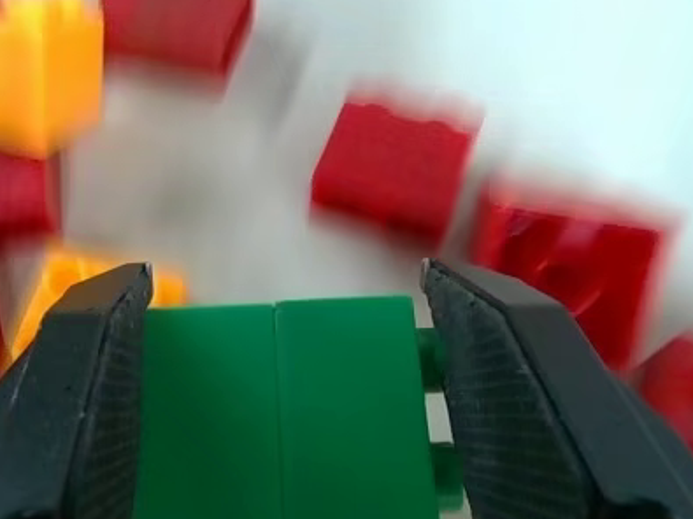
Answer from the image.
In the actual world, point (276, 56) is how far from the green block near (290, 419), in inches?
4.7
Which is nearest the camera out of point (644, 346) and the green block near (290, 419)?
green block near (290, 419)
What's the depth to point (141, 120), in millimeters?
171
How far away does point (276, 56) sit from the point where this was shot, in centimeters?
18.4
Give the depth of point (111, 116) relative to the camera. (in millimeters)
171
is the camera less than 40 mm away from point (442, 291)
no
